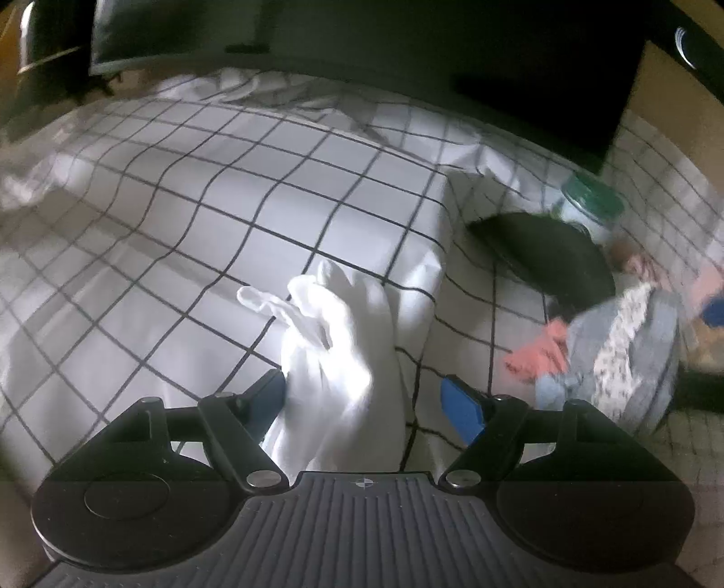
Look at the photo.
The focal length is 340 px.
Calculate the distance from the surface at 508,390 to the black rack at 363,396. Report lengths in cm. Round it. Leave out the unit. Black rack not visible
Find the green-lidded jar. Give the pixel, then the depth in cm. 588,203, 27 cm
